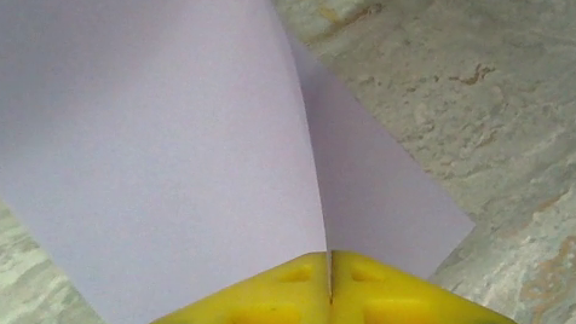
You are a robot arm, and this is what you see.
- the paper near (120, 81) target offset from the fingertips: 7 cm to the left, 1 cm up, 7 cm forward
